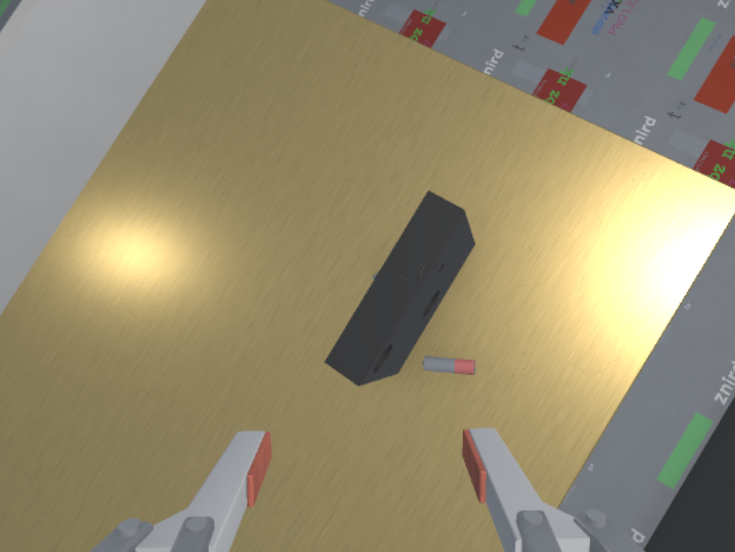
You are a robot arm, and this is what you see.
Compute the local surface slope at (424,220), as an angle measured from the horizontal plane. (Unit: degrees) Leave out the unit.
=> 0
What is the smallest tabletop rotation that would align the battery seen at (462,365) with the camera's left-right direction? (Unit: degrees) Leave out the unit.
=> 5
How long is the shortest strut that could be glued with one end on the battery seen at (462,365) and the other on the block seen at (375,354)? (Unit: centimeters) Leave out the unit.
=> 1.5
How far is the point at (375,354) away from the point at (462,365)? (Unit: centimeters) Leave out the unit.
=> 13.8
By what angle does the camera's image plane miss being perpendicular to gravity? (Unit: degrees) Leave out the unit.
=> 17
